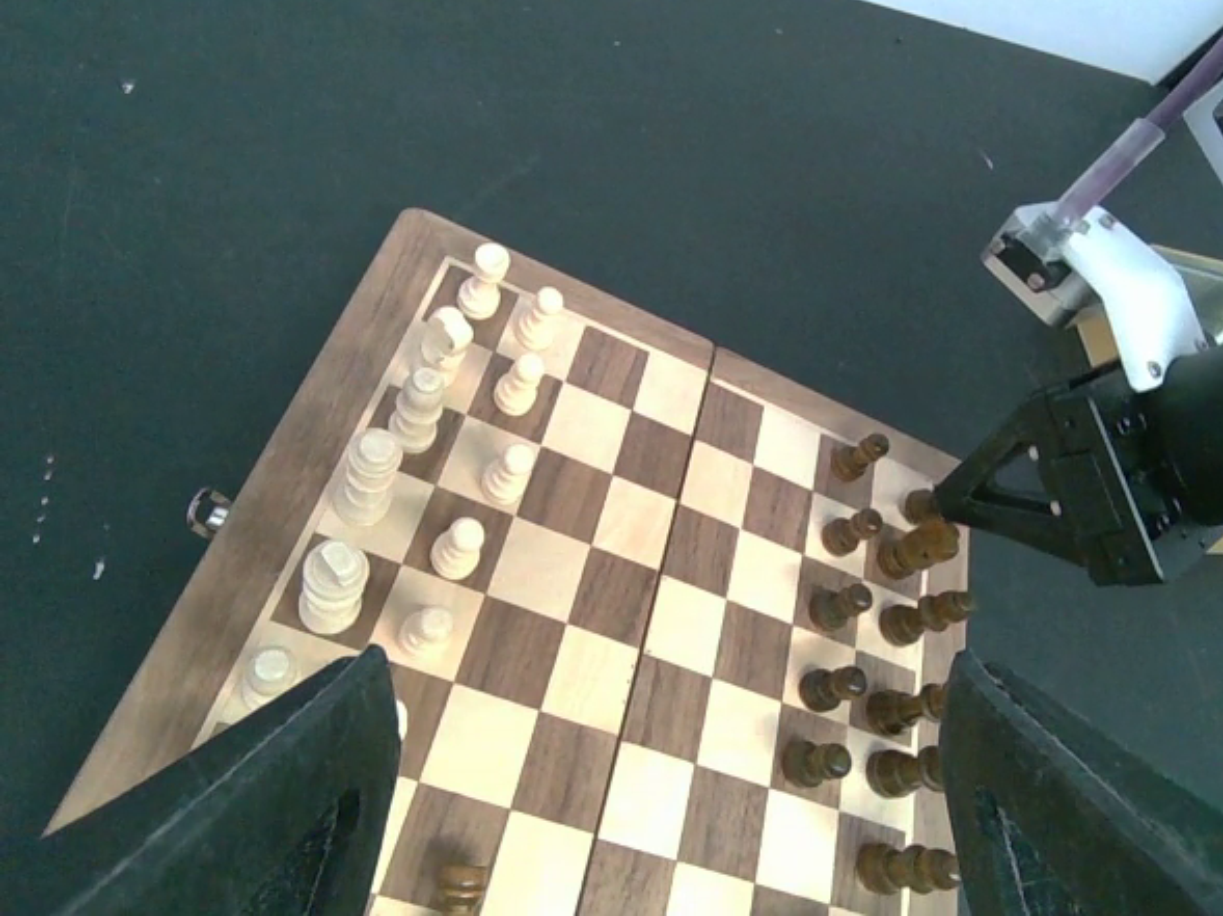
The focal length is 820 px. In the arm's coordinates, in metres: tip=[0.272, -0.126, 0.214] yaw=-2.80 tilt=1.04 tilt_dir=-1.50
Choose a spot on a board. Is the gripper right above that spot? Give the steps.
Board: pixel (607, 692)
Where the gripper would land: (422, 817)
Error right in the image ≈ 0.055 m
Error up in the image ≈ 0.041 m
Image right, in the arm's axes = (cos(yaw), sin(yaw)) = (cos(-2.80), sin(-2.80)) = (-0.942, -0.335)
Image up, in the arm's axes = (-sin(yaw), cos(yaw)) = (0.335, -0.942)
Move = error right × image right + error up × image up = 0.055 × (-0.942, -0.335) + 0.041 × (0.335, -0.942) = (-0.038, -0.057) m
Target = tip + move = (0.272, -0.126) + (-0.038, -0.057) = (0.234, -0.183) m
Distance to move = √((-0.038)² + (-0.057)²) = 0.069 m
Lined up (within 0.02 m)? 0.069 ≥ 0.02, so no
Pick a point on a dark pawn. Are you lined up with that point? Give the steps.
Dark pawn: pixel (823, 688)
Where the gripper would land: (422, 817)
Error right in the image ≈ 0.136 m
Error up in the image ≈ 0.048 m
Image right, in the arm's axes = (cos(yaw), sin(yaw)) = (cos(-2.80), sin(-2.80)) = (-0.942, -0.335)
Image up, in the arm's axes = (-sin(yaw), cos(yaw)) = (0.335, -0.942)
Move = error right × image right + error up × image up = 0.136 × (-0.942, -0.335) + 0.048 × (0.335, -0.942) = (-0.112, -0.091) m
Target = tip + move = (0.272, -0.126) + (-0.112, -0.091) = (0.160, -0.217) m
Distance to move = √((-0.112)² + (-0.091)²) = 0.144 m
Lined up (within 0.02 m)? 0.144 ≥ 0.02, so no
